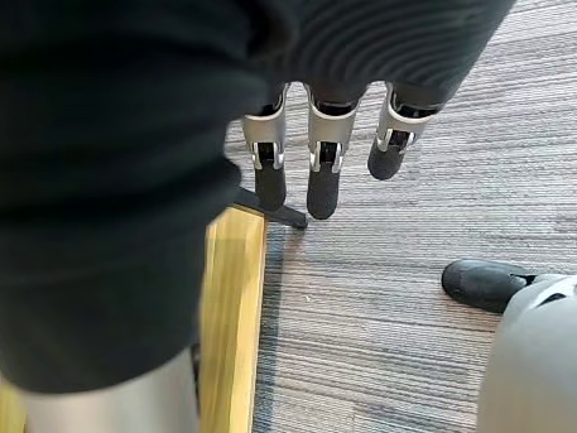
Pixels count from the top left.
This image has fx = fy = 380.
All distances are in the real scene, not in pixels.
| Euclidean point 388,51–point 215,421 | 59.8 centimeters |
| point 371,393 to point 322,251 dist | 22.4 centimeters |
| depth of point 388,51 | 7.0 centimeters |
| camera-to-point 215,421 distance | 55.4 centimeters |
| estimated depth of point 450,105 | 55.8 centimeters |
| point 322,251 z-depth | 62.3 centimeters |
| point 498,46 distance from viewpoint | 53.8 centimeters |
